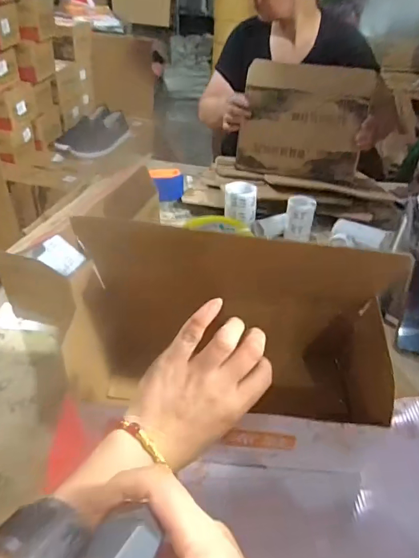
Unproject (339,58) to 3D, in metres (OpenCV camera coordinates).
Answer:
(0.424, -0.721, 1.372)

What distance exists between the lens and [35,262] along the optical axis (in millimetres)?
587

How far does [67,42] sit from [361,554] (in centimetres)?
176.6

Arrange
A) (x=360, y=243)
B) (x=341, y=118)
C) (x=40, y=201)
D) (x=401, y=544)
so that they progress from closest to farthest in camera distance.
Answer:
(x=401, y=544) < (x=360, y=243) < (x=341, y=118) < (x=40, y=201)

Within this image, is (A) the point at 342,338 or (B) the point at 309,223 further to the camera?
(B) the point at 309,223

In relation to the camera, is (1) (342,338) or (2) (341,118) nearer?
(1) (342,338)

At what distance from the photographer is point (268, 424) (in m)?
0.408

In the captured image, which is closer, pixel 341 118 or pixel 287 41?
pixel 341 118

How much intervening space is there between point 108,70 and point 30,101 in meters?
0.479

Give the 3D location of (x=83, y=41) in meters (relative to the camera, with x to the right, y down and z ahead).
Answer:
(-0.497, -0.933, 1.652)

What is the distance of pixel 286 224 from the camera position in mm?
855

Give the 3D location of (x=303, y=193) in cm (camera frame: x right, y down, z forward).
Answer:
(23.1, -21.1, 103.3)

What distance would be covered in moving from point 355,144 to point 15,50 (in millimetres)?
1048

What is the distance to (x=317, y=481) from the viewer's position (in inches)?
17.07

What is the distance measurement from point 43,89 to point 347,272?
141.4 centimetres

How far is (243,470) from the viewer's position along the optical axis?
0.439 meters

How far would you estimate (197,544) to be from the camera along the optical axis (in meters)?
0.203

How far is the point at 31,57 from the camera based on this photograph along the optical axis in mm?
1334

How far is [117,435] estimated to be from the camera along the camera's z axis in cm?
28.7

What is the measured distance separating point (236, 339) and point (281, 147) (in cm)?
89.0

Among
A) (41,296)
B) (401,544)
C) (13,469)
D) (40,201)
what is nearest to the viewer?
(401,544)

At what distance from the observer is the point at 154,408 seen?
0.299 metres

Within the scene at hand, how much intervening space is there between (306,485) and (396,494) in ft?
0.293
